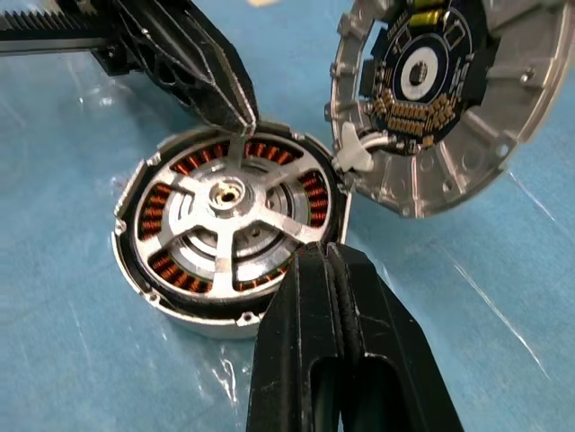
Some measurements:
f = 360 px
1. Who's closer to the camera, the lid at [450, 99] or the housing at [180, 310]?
Between the housing at [180, 310] and the lid at [450, 99], the nearer to the camera turns out to be the lid.
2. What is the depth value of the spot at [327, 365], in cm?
The spot at [327, 365] has a depth from the camera of 6.1cm.
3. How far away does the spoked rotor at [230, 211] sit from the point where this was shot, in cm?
Looking through the camera, the spoked rotor at [230, 211] is about 13.3cm away.
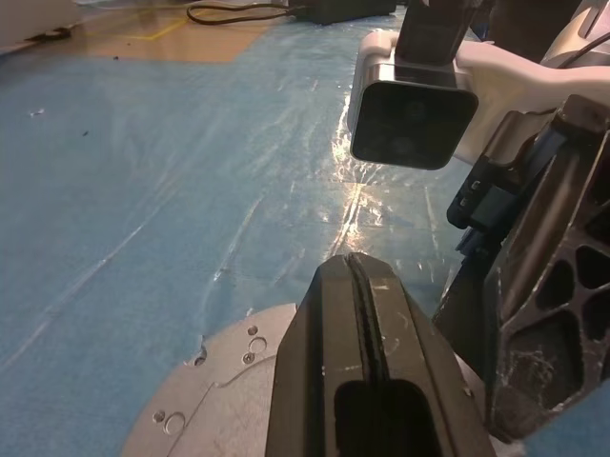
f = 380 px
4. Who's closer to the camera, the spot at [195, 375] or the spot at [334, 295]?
Between the spot at [334, 295] and the spot at [195, 375], the nearer to the camera turns out to be the spot at [334, 295].
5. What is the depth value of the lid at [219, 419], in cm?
The lid at [219, 419] has a depth from the camera of 11.0cm.
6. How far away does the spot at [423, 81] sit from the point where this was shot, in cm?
Looking through the camera, the spot at [423, 81] is about 11.3cm away.
